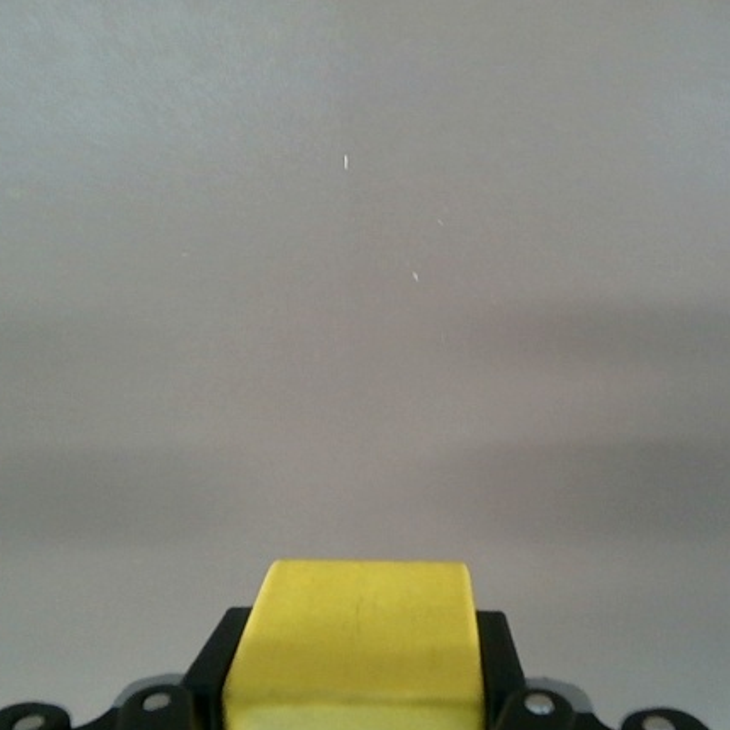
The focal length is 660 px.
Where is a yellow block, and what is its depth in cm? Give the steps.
Location: (353, 693)
Endpoints: (226, 686), (481, 686)
Span in the image = 481 - 226 = 255 px
True span ~ 4.6 cm
Depth = focal length * true span / span in the image = 660 * 4.6 / 255 = 11.9 cm
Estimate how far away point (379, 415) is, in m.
0.377
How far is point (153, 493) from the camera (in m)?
0.395
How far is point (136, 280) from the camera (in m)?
0.353
